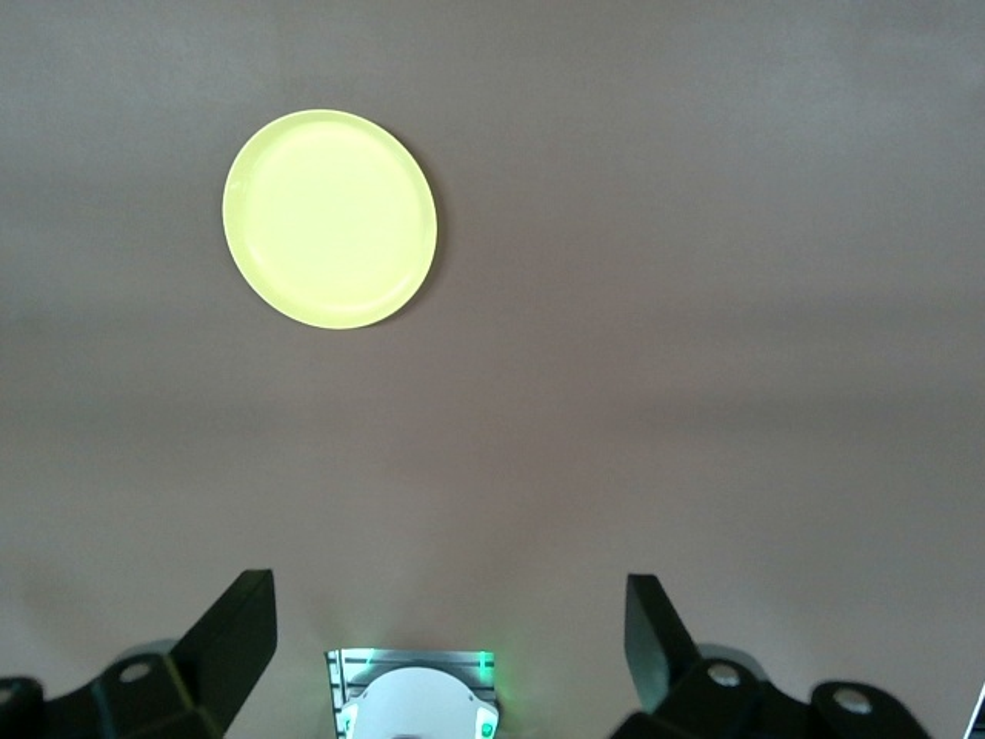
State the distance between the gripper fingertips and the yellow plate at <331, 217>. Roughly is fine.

The Euclidean distance from the gripper fingertips to the yellow plate at <331, 217> is 17 inches.

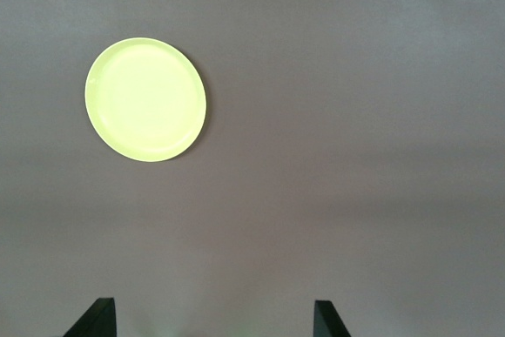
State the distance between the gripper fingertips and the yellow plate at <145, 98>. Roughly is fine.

The Euclidean distance from the gripper fingertips to the yellow plate at <145, 98> is 17 inches.

